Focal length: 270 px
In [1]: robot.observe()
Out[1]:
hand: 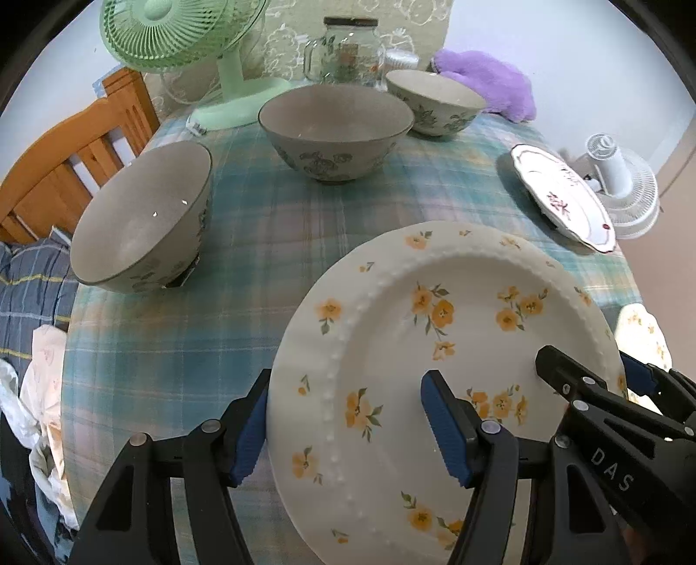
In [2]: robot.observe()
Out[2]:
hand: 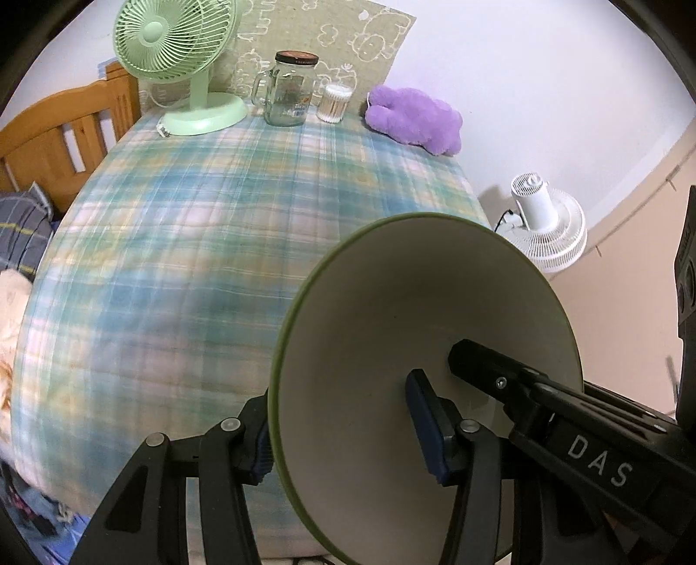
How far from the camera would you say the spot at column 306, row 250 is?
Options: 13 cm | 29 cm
29 cm

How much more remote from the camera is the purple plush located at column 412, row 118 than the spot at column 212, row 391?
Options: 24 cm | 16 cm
24 cm

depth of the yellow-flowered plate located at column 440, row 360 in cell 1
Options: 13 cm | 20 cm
13 cm

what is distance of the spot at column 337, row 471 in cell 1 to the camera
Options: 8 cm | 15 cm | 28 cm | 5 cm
8 cm

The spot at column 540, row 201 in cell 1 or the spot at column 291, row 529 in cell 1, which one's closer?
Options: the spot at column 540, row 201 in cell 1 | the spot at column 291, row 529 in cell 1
the spot at column 291, row 529 in cell 1

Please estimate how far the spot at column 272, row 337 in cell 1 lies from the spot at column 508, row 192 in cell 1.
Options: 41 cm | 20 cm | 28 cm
28 cm

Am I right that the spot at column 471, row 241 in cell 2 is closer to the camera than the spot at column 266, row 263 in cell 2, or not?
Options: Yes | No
Yes

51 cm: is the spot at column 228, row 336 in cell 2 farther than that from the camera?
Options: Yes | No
No

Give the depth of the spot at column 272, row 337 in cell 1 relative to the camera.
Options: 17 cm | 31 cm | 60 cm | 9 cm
17 cm

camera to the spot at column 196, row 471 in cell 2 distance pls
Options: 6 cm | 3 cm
6 cm

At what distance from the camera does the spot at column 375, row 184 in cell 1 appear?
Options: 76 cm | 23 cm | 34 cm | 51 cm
23 cm

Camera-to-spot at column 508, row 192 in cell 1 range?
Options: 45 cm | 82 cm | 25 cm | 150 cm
25 cm

